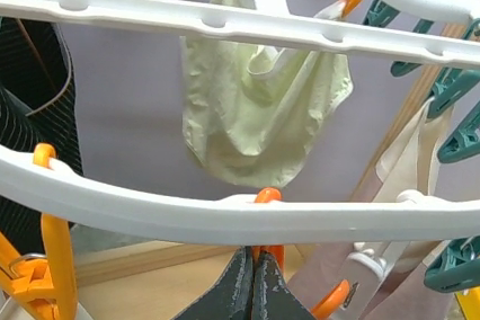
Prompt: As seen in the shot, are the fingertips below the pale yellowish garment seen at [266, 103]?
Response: yes

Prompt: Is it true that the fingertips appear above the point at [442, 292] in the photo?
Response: yes

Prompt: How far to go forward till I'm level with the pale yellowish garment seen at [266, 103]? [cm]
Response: about 33.9 centimetres

